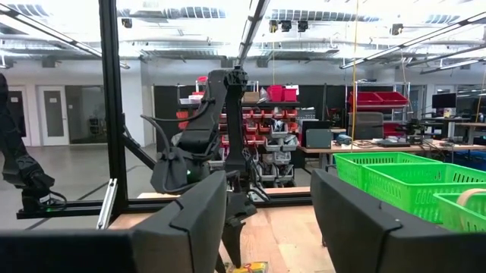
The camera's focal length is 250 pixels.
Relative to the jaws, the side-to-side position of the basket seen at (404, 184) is 190 mm right.
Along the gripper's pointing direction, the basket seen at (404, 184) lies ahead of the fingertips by 171 mm.
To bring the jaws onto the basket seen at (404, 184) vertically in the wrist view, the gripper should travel 108 mm down.
